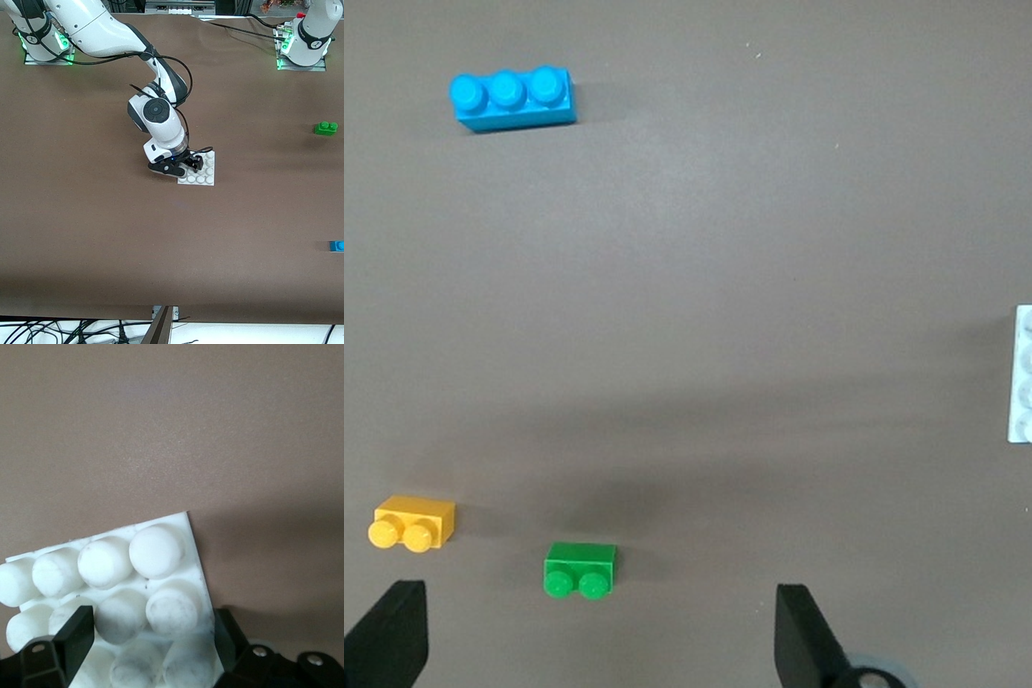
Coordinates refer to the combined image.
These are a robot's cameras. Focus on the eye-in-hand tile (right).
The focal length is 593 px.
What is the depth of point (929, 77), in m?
0.499
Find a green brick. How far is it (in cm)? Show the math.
Position in the image: (583, 572)
Edge pixels: (544, 569), (615, 572)
Apparent size = sqrt((615 - 544)**2 + (572 - 569)**2) = 71 px
True size ~ 6.4 cm
Depth = focal length * true size / apparent size = 593 * 6.4 / 71 = 53.5 cm
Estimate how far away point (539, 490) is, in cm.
56.9
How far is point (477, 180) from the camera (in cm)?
52.2
